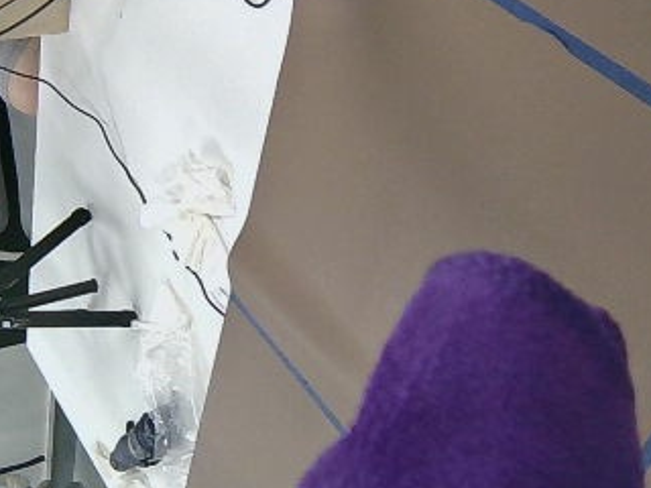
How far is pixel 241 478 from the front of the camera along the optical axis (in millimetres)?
975

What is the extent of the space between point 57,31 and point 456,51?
873 mm

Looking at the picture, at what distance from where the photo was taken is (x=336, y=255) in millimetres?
752

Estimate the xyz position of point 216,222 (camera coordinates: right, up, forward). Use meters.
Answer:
(-0.128, 0.025, 1.099)

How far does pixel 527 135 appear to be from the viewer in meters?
0.569

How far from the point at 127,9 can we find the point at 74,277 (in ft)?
1.682

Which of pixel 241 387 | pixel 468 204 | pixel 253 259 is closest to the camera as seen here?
pixel 468 204

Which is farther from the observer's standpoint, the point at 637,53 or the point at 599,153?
the point at 599,153

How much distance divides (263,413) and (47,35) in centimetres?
76.4

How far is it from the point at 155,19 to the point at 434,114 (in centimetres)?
59.4

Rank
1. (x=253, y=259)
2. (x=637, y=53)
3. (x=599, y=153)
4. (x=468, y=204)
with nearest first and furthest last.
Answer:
(x=637, y=53)
(x=599, y=153)
(x=468, y=204)
(x=253, y=259)

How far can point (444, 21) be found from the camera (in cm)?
60.2

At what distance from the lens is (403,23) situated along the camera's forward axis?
2.070ft

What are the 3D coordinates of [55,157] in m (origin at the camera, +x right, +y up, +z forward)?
(-0.425, 0.136, 1.472)

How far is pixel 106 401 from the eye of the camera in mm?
1518

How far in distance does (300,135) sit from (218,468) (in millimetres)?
431

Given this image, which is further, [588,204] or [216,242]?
[216,242]

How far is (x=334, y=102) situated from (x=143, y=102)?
54.3 cm

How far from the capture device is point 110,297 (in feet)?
4.632

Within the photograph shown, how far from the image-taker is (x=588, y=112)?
53.1 centimetres

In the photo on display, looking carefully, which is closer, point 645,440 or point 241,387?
point 645,440

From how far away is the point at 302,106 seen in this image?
74.4 cm

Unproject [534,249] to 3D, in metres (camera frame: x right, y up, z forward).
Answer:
(0.129, -0.003, 0.586)
